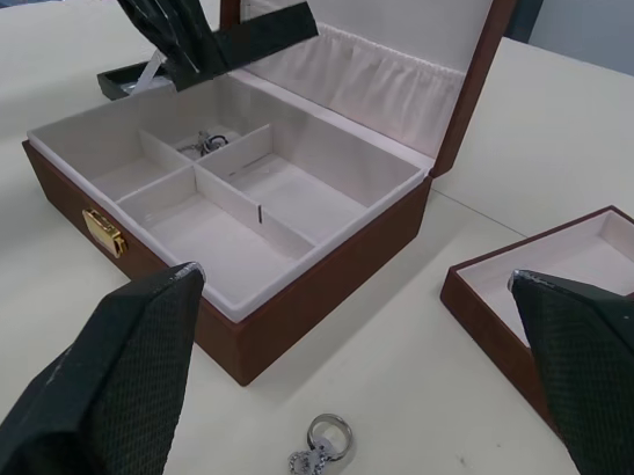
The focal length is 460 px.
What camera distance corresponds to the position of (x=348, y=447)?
21.5 centimetres

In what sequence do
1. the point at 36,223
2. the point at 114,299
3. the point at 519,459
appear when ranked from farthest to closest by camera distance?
the point at 36,223, the point at 519,459, the point at 114,299

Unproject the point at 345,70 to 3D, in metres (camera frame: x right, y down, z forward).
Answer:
(0.021, -0.123, 0.334)

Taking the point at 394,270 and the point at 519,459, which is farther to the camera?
the point at 394,270

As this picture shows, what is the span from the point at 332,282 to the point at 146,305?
189 mm

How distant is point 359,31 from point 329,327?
20.7 centimetres

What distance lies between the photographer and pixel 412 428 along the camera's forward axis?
22.7 cm

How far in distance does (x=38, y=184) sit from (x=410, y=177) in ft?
0.94

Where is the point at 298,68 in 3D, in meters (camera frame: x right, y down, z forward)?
(-0.015, -0.134, 0.362)

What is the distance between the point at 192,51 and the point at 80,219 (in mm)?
140

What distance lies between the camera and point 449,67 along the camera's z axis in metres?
0.28

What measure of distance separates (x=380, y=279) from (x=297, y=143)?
134 mm

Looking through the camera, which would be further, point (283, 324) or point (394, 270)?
point (394, 270)

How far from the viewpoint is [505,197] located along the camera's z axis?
371mm

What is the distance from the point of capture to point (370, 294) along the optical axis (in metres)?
0.29

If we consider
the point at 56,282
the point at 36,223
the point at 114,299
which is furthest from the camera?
the point at 36,223

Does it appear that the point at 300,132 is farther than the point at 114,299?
Yes

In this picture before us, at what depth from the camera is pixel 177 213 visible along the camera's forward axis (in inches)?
12.91

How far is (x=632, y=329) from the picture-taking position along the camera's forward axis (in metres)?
0.07

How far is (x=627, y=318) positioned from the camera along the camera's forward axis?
0.07 metres

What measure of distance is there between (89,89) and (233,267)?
0.31 metres

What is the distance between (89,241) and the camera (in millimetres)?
312

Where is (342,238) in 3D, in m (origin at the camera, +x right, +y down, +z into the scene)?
(0.014, 0.001, 0.249)
